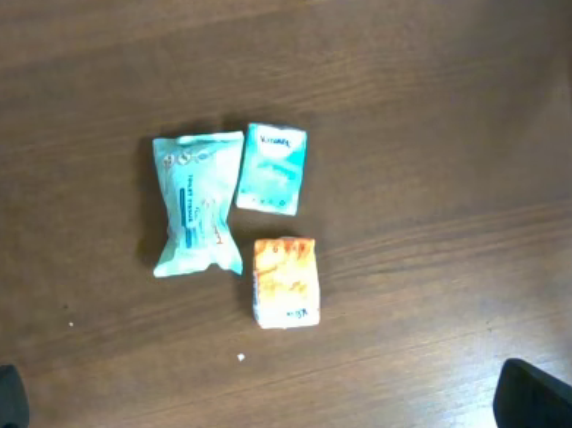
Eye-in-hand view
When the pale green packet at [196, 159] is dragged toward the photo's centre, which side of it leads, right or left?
Right
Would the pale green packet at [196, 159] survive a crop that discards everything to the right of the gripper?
Yes
